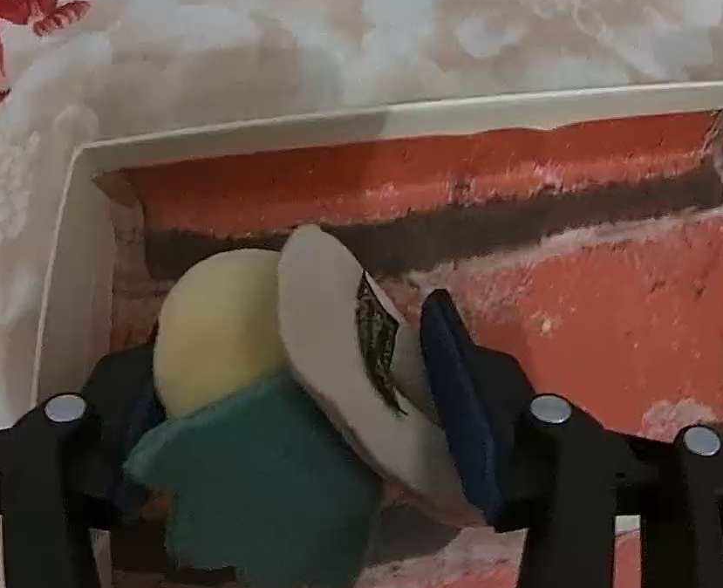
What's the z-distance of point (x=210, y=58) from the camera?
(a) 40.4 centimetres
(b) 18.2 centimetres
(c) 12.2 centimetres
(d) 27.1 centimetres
b
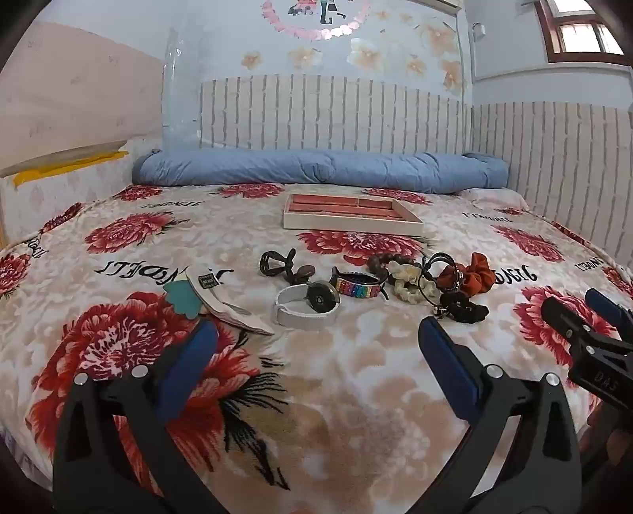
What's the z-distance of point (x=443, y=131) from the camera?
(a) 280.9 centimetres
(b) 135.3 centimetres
b
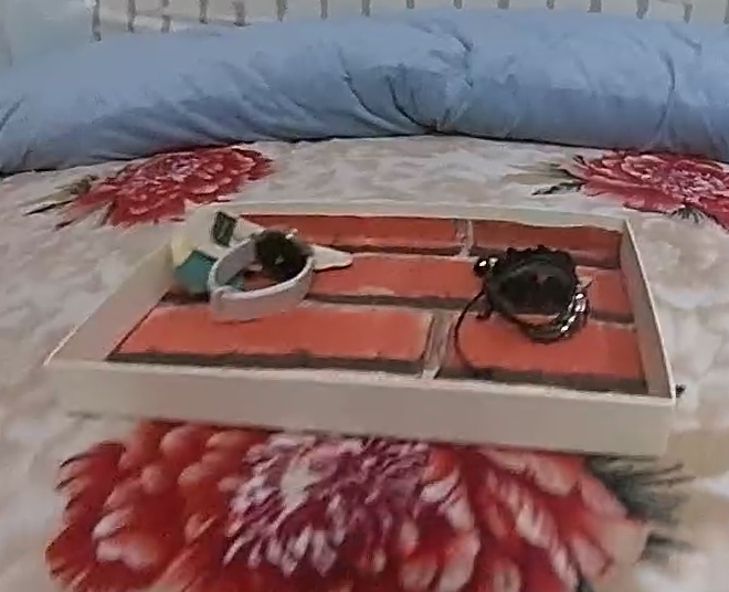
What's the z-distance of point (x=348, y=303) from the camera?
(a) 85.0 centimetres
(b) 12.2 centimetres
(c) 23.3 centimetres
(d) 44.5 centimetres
d
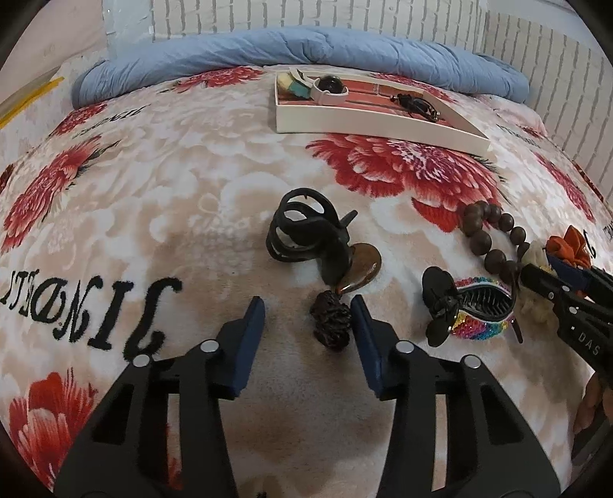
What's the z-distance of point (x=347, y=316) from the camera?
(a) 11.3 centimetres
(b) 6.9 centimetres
a
